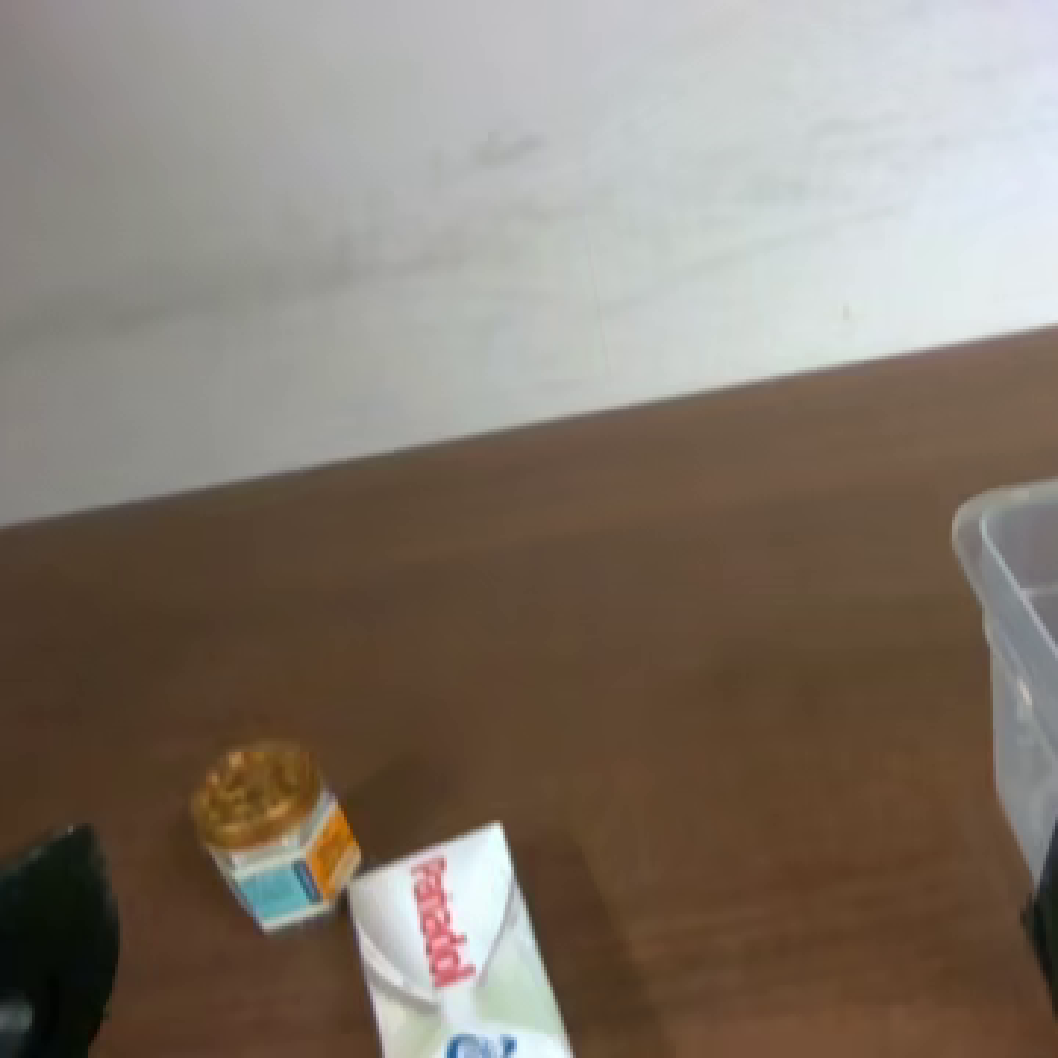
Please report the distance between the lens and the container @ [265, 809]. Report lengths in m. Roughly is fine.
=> The camera is 0.29 m from the container @ [265, 809].
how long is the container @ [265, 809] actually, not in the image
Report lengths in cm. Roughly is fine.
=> About 6 cm, I think.
